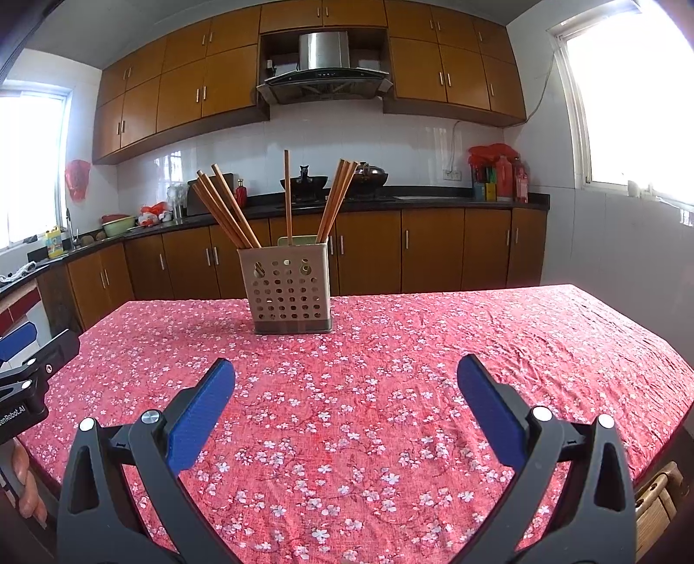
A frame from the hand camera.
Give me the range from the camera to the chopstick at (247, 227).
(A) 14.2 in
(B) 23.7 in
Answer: A
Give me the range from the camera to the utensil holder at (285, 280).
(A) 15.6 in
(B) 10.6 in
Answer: A
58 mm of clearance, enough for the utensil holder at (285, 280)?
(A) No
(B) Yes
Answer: A
